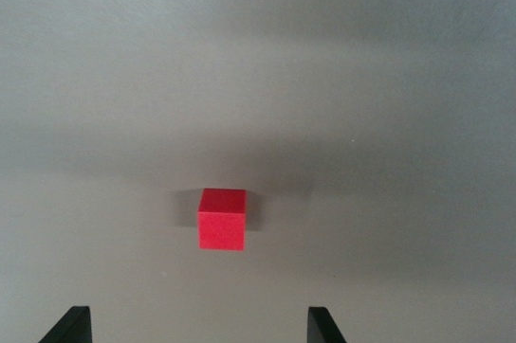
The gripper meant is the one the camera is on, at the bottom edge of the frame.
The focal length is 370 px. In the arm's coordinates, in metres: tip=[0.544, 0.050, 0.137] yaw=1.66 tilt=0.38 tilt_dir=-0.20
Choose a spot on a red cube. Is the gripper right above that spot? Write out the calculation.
Red cube: pixel (221, 215)
Going straight down, the gripper lands at: (224, 212)
Offset right in the image: about -0.002 m
Offset up in the image: about -0.002 m
Image right, in the arm's axes = (cos(yaw), sin(yaw)) = (cos(1.66), sin(1.66)) = (-0.089, 0.996)
Image up, in the arm's axes = (-sin(yaw), cos(yaw)) = (-0.996, -0.089)
Move = offset right * image right + offset up * image up = -0.002 * (-0.089, 0.996) + (-0.002) * (-0.996, -0.089) = (0.002, -0.002) m
New position = tip + move = (0.544, 0.050) + (0.002, -0.002) = (0.546, 0.048) m
Distance to move = sqrt(0.002^2 + (-0.002)^2) = 0.003 m
Lined up (within 0.02 m)? 0.003 < 0.02, so yes
